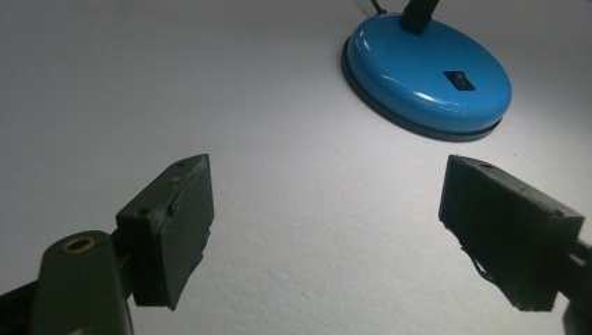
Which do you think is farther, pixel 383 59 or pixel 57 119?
pixel 383 59

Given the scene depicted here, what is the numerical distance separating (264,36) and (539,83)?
277 millimetres

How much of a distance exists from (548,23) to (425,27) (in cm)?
29.2

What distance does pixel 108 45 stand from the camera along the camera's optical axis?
8.24 inches

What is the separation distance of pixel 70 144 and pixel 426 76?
23.0 cm

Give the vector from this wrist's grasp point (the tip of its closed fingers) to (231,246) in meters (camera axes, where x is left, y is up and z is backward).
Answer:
(0.040, -0.035, -0.030)

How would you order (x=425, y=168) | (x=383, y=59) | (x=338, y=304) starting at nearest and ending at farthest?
(x=338, y=304) < (x=425, y=168) < (x=383, y=59)

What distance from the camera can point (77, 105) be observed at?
0.17 meters

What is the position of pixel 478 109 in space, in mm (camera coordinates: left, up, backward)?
(-129, 41, -214)

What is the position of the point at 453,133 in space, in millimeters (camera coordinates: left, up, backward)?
(-113, 25, -217)

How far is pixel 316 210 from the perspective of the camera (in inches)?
6.40

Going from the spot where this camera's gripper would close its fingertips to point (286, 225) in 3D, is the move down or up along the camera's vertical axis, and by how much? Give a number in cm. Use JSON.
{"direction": "down", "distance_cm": 2.7}

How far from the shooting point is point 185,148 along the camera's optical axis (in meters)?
0.17

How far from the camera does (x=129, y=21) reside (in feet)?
0.76

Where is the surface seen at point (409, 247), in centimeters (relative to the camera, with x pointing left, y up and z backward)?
(-6.0, -4.2, -16.0)

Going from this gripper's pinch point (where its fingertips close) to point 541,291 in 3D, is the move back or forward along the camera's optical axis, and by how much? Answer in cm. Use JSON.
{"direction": "back", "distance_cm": 4.4}

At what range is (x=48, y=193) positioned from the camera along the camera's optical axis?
139 millimetres

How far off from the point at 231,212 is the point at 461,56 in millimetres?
226

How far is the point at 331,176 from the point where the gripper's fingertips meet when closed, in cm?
6.8

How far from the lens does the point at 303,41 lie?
0.26 meters

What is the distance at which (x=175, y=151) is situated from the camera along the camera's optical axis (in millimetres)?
167

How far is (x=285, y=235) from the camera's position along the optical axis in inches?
5.91

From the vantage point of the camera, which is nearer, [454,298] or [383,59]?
[454,298]

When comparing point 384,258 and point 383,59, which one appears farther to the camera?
point 383,59

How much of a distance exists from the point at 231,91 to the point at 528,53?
34.3 cm

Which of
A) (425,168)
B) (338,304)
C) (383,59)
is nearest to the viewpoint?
(338,304)

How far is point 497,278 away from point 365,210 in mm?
94
